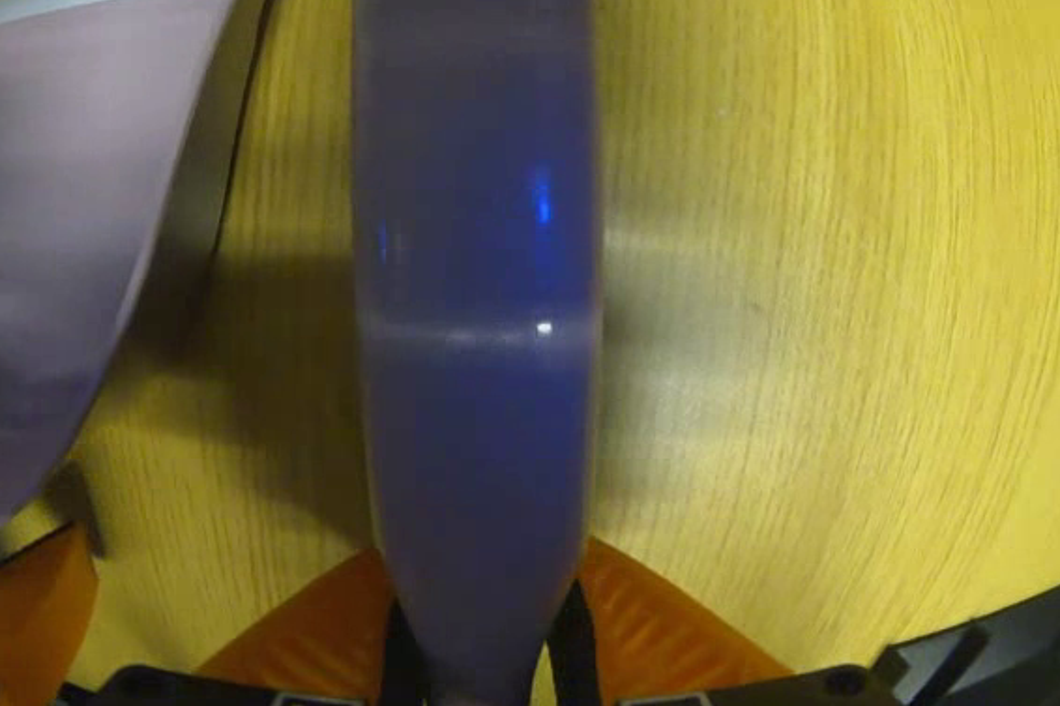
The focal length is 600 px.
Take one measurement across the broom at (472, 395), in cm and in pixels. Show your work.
Actual size ≈ 3.5 cm
Opposite edges: (362, 395), (592, 395)
Size in the image = 592 − 362 = 230 px
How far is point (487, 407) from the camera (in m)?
0.082
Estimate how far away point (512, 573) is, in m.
0.090
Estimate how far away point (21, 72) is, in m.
0.123
